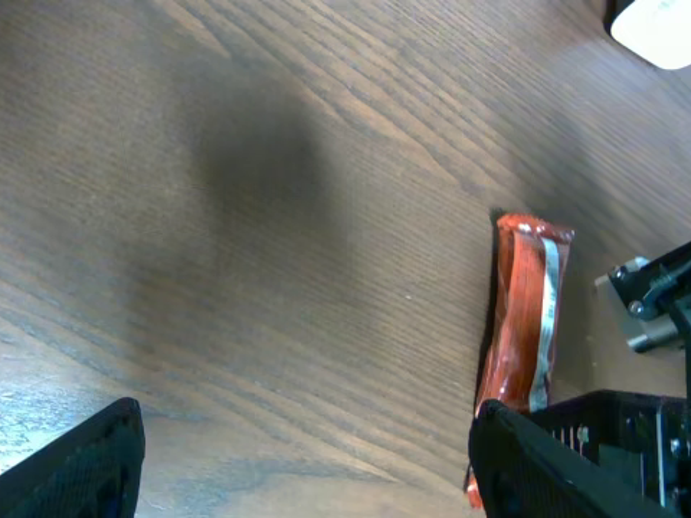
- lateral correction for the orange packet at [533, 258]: right
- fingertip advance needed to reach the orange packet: 7in
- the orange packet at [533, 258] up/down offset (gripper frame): 2in down
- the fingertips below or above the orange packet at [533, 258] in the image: below
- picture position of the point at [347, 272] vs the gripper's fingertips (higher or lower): higher
